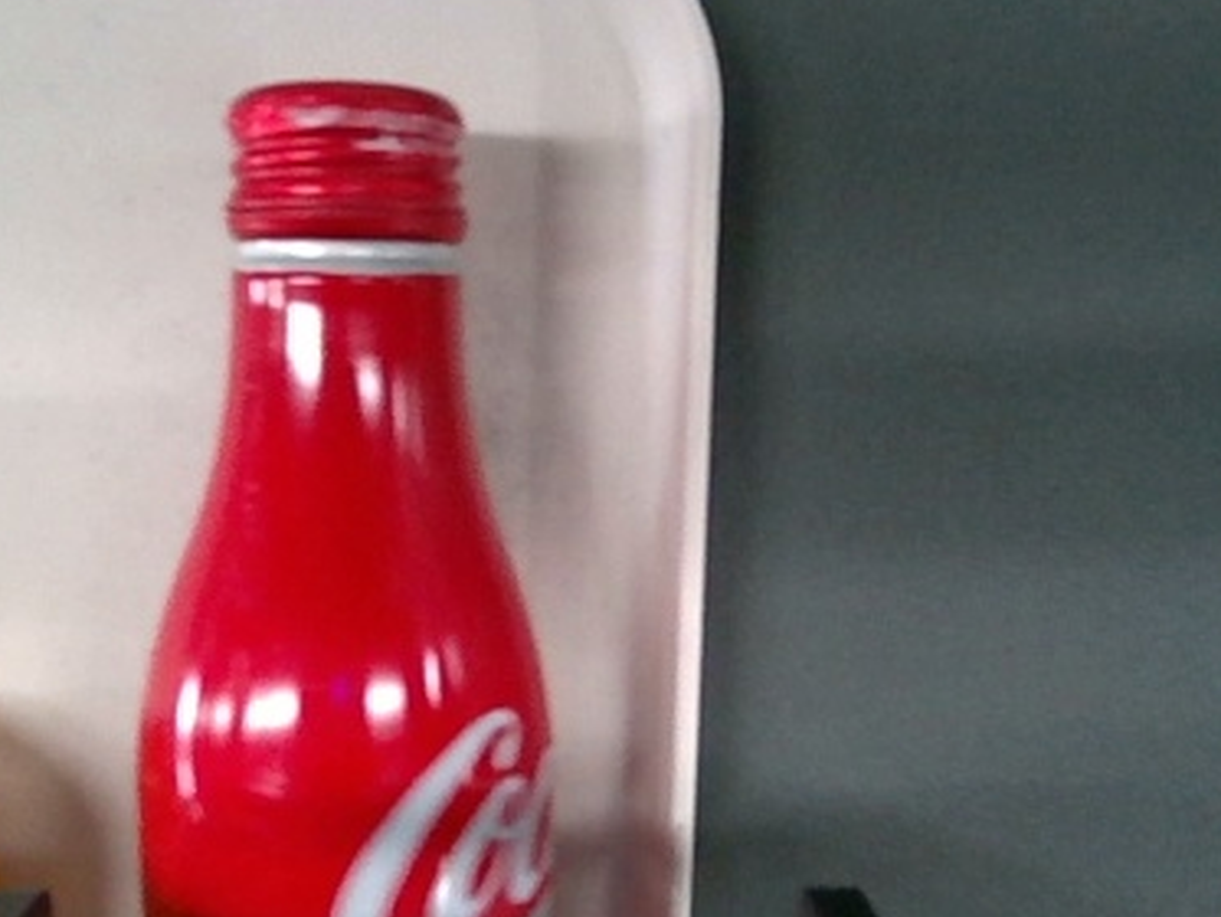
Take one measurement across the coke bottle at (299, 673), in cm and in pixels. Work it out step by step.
True size: about 4.5 cm
Edge pixels: (152, 673), (538, 673)
Size in pixels = 538 - 152 = 386 px
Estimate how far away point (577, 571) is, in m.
0.19
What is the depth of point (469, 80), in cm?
17.8
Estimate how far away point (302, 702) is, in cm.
13.5
